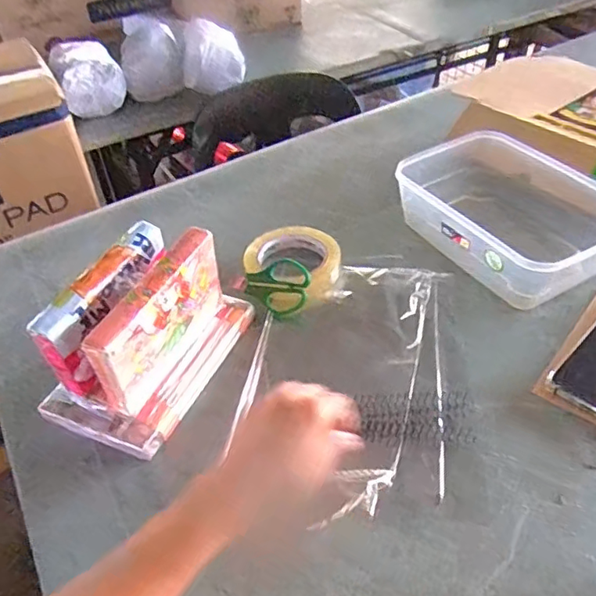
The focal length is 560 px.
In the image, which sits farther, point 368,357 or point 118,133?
point 118,133

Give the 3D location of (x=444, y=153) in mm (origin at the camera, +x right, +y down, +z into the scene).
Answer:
(177, -174, 680)

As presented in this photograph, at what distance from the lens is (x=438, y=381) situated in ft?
1.67

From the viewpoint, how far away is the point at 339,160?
80.4cm

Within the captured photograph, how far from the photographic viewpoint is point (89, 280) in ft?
1.56

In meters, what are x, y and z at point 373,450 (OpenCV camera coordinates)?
(0.062, 0.124, 0.460)

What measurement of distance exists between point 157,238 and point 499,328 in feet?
1.12

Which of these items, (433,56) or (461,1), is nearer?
(433,56)

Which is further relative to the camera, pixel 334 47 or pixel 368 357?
pixel 334 47

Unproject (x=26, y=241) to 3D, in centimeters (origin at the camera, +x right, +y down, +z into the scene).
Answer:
(-35.5, -7.4, 73.6)

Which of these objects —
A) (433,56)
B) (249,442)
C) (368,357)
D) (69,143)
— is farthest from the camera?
(433,56)

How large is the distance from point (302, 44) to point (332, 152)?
38.29 inches

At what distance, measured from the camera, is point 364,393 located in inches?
19.68

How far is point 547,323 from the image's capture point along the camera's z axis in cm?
55.5

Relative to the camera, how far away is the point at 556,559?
0.39m

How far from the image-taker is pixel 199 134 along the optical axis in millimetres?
1240

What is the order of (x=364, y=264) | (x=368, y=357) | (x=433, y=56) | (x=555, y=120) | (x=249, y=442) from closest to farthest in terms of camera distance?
(x=249, y=442), (x=368, y=357), (x=364, y=264), (x=555, y=120), (x=433, y=56)

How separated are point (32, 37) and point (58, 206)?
0.82 metres

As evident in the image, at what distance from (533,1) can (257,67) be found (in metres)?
1.07

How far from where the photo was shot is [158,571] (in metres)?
0.32

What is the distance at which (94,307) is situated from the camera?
1.542 feet

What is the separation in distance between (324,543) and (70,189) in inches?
37.09

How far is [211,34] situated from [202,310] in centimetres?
92.1
